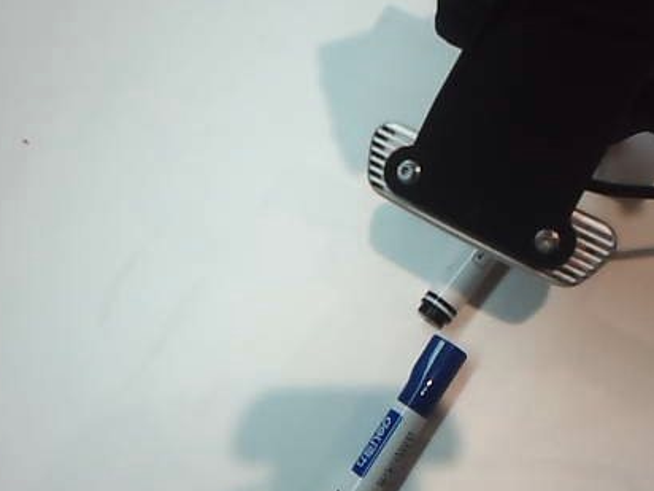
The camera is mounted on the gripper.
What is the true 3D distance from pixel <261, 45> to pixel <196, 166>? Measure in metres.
around 0.068 m
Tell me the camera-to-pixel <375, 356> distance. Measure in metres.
around 0.305 m
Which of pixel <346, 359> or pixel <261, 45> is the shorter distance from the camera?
pixel <346, 359>
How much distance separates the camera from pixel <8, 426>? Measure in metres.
around 0.328 m
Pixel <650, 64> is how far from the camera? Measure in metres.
around 0.202 m
